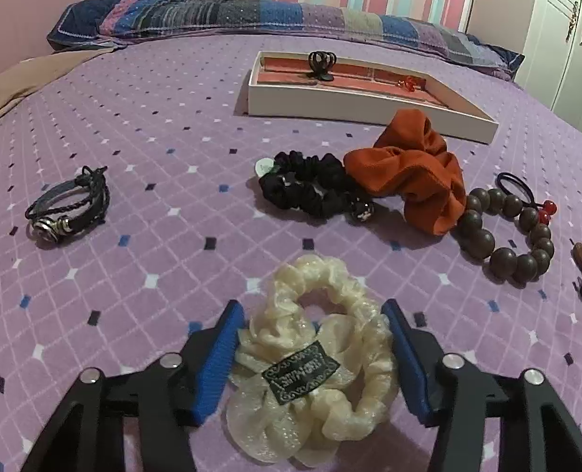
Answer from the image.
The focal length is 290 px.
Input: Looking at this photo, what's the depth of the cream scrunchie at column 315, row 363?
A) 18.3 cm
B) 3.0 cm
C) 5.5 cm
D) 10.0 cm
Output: D) 10.0 cm
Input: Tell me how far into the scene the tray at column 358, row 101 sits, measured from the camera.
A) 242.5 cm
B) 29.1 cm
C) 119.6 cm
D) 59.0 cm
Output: B) 29.1 cm
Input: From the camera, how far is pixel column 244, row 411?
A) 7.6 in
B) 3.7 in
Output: B) 3.7 in
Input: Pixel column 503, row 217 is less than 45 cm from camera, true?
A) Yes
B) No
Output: A) Yes
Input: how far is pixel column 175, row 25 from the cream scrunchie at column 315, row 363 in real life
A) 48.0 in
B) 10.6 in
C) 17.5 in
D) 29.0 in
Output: A) 48.0 in
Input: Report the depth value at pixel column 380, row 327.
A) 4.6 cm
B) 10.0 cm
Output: B) 10.0 cm
